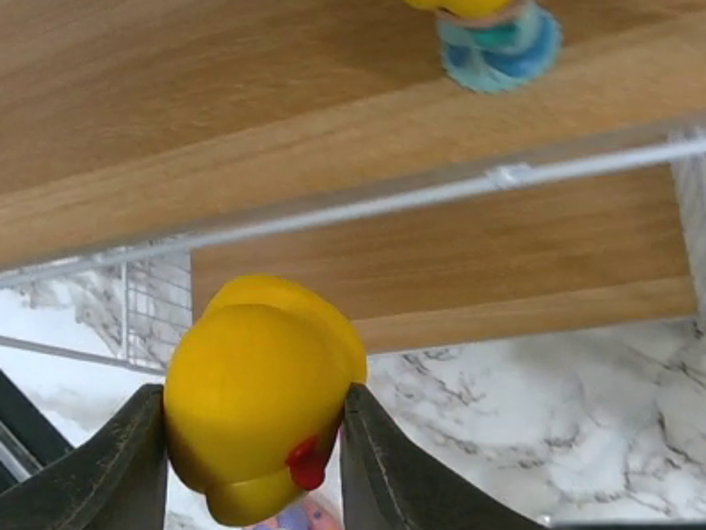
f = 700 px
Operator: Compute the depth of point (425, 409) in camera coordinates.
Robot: 40.7 centimetres
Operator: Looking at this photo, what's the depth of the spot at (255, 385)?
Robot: 12.6 centimetres
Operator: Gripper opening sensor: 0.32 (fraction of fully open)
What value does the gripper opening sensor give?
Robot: The gripper opening sensor reads 0.32 as a fraction of fully open.
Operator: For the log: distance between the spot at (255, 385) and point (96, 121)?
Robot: 12.0 centimetres
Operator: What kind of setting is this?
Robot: A wire rack with wooden shelves over a marble-patterned surface
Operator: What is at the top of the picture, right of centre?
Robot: It is a small toy figure with a blue and teal lower part and some yellow above, partly cut off by the edge.
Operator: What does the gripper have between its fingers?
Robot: It is holding a glossy, rounded yellow object with a small red part.
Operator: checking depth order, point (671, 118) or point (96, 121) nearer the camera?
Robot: Point (671, 118)
